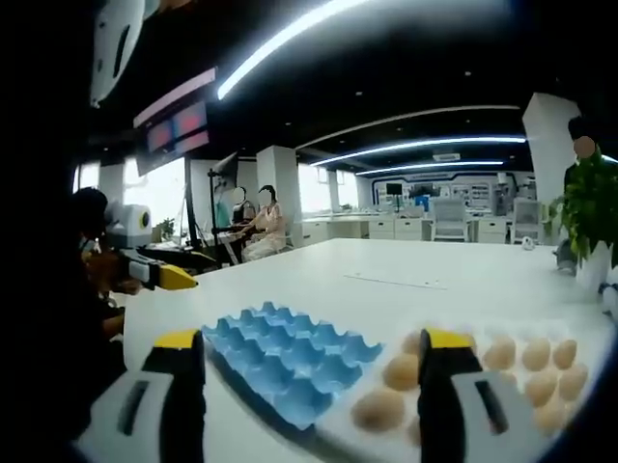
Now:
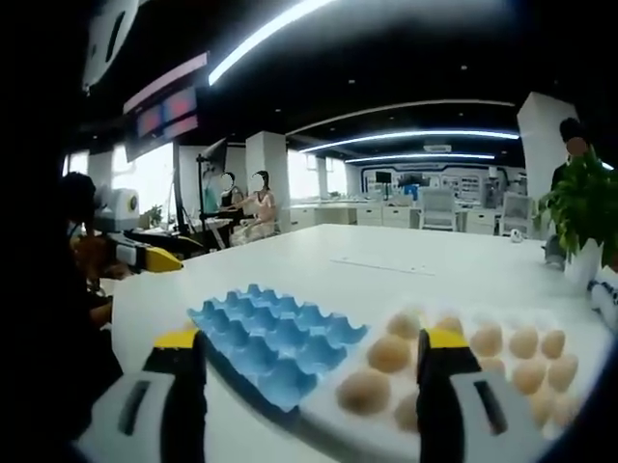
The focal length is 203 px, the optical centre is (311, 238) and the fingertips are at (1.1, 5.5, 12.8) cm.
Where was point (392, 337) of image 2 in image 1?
[407, 356]
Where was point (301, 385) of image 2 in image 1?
[317, 404]
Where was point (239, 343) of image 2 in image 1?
[255, 362]
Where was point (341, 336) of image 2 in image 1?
[356, 354]
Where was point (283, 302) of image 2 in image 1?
[298, 320]
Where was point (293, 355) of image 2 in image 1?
[308, 374]
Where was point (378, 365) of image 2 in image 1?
[393, 384]
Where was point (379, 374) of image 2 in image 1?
[393, 393]
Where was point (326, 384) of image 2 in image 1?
[342, 403]
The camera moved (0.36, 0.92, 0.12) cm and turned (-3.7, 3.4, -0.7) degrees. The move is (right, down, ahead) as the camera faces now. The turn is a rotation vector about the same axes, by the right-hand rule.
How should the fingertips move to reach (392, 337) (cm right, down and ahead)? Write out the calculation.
Same point in image 1: (407, 356)
Lens distortion: too large to triangulate
Estimated depth ≈ 17.1 cm
Right of the camera ≈ 7.9 cm
Down from the camera ≈ 9.7 cm
Offset = (right, down, depth) - fingertips = (7.9, 9.7, 17.1) - (1.1, 5.5, 12.8) = (6.8, 4.2, 4.3) cm
Is that point where the fingertips would close? no
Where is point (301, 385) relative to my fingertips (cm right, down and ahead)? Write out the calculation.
Same point in image 1: (317, 404)
Lens distortion: too large to triangulate
Estimated depth ≈ 15.0 cm
Right of the camera ≈ -0.9 cm
Down from the camera ≈ 13.4 cm
Offset = (right, down, depth) - fingertips = (-0.9, 13.4, 15.0) - (1.1, 5.5, 12.8) = (-2.0, 7.9, 2.2) cm
Is that point where the fingertips would close? no
